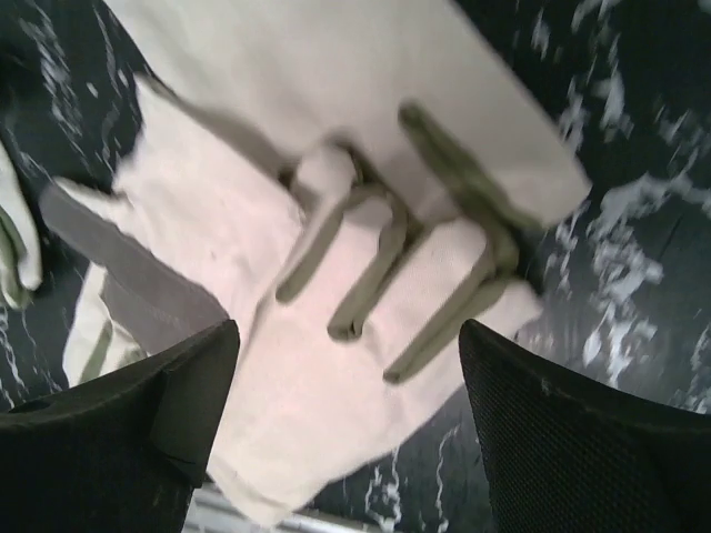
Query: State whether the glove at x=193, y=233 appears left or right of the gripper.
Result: Left, that's it.
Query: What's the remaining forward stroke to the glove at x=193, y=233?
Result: It's 98 millimetres.
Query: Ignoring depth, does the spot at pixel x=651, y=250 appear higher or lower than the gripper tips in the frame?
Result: In the frame, the spot at pixel x=651, y=250 appears higher than the gripper tips.
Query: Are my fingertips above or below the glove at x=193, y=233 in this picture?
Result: In the picture, the fingertips are below the glove at x=193, y=233.
